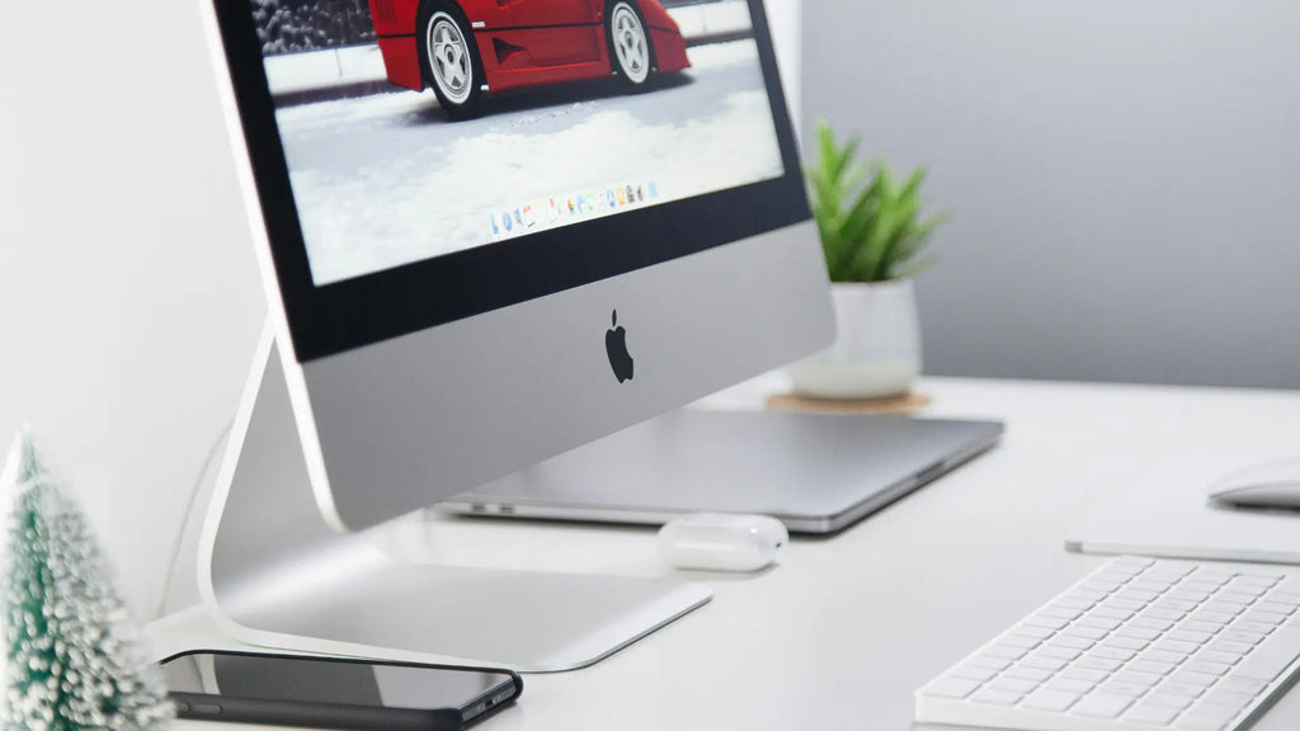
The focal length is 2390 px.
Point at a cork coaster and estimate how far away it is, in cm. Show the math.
Pixel: (851, 406)
Edges: (767, 404), (927, 404)
Apparent size = 927 - 767 = 160 px
Physical size ≈ 10.1 cm
Depth = focal length · physical size / apparent size = 2390 · 10.1 / 160 = 150.9 cm
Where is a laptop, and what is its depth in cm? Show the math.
Pixel: (736, 467)
Edges: (436, 507), (997, 439)
Apparent size = √((997 - 436)² + (507 - 439)²) = 565 px
Physical size ≈ 30.1 cm
Depth = focal length · physical size / apparent size = 2390 · 30.1 / 565 = 127.3 cm
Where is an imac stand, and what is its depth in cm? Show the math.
Pixel: (382, 589)
Edges: (211, 512), (620, 647)
Apparent size = √((620 - 211)² + (647 - 512)²) = 431 px
Physical size ≈ 19.0 cm
Depth = focal length · physical size / apparent size = 2390 · 19.0 / 431 = 105.4 cm
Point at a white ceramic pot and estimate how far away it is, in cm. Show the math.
Pixel: (866, 345)
Edges: (820, 397), (912, 286)
Apparent size = √((912 - 820)² + (397 - 286)²) = 144 px
Physical size ≈ 8.9 cm
Depth = focal length · physical size / apparent size = 2390 · 8.9 / 144 = 147.7 cm
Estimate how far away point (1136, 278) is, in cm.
176.5
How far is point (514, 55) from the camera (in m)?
1.078
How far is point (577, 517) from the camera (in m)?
1.215
